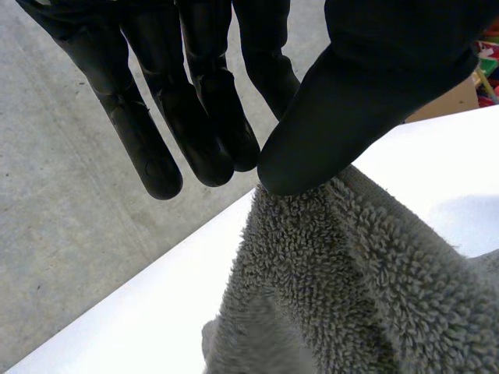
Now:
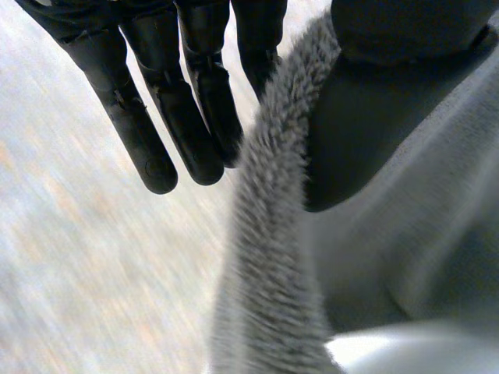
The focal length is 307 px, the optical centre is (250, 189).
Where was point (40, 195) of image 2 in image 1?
out of view
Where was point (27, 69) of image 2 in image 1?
out of view
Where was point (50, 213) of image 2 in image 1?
out of view
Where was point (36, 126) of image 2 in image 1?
out of view
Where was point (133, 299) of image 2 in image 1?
out of view
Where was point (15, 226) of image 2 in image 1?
out of view
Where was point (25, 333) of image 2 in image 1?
out of view
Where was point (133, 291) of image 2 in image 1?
out of view
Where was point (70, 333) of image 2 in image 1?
out of view
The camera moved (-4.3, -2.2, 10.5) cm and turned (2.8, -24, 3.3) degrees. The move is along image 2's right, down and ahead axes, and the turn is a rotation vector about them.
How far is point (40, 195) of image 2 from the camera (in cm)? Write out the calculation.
In image 1: out of view, so can't triangulate
Estimated depth ≈ 57.4 cm
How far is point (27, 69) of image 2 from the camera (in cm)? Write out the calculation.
In image 1: out of view, so can't triangulate
Estimated depth ≈ 58.9 cm
